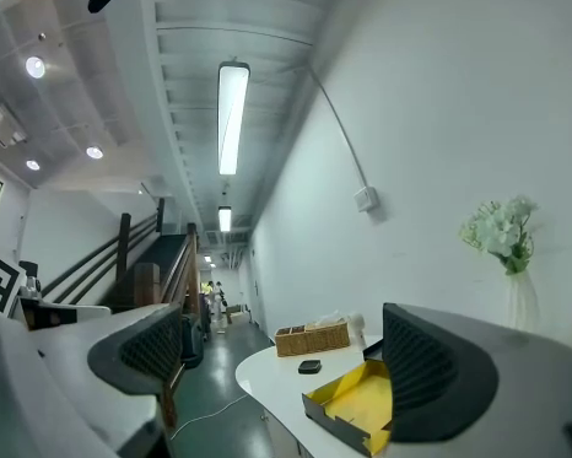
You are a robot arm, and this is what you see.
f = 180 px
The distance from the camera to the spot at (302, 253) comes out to 64.7in.
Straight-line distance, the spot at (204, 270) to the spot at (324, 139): 187.6in.
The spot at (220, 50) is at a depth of 39.0in.
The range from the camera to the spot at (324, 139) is 44.2in.
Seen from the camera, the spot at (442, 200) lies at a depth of 19.3in.
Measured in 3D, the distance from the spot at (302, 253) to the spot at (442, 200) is 48.9in.
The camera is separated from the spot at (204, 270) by 188.4in.
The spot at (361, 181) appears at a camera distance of 33.2in.
